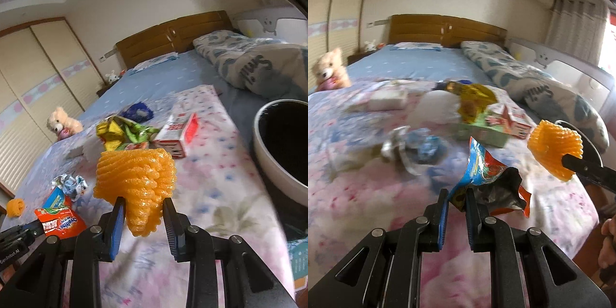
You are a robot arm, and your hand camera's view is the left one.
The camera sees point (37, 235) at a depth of 12.7cm.
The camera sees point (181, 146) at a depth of 20.7cm.
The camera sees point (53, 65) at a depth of 145.2cm.
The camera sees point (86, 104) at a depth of 202.7cm.
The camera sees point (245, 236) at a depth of 10.5cm.
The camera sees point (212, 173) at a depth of 17.5cm.
